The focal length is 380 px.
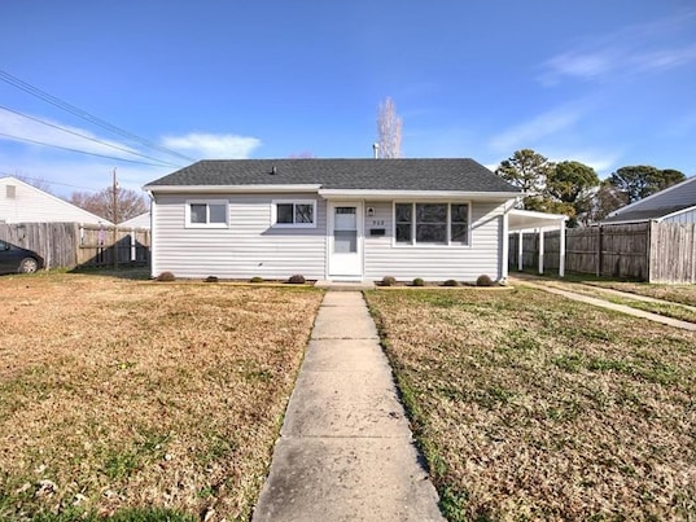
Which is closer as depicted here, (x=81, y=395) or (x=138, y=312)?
(x=81, y=395)

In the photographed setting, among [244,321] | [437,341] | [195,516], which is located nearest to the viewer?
[195,516]

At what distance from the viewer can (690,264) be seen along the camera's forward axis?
42.7 feet

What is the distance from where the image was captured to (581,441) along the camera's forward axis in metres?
2.80

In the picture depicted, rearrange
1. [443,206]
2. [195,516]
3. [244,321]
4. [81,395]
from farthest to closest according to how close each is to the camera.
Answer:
[443,206]
[244,321]
[81,395]
[195,516]

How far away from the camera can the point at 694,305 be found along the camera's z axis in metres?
9.03

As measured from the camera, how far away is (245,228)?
11.7 meters

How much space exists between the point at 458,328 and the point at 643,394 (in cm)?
260

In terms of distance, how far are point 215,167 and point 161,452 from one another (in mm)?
12189

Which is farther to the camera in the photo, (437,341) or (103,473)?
(437,341)

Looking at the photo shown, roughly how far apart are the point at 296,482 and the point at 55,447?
5.49ft

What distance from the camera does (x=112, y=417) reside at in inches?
115

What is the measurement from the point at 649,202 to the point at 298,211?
78.4 ft

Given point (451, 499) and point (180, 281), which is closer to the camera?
point (451, 499)

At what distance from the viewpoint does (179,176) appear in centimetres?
1214

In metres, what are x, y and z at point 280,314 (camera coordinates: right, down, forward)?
(-1.24, 0.97, 6.94)

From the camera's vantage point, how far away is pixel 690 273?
42.8ft

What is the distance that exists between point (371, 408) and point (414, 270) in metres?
8.53

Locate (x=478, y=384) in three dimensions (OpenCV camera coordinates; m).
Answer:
(1.27, 1.20, 3.80)

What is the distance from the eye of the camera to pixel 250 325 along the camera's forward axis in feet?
19.7

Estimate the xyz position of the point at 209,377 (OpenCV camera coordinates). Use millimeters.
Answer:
(-1397, 1168, 3798)

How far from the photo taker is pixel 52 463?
233 cm

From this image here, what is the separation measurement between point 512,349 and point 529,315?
2613 mm
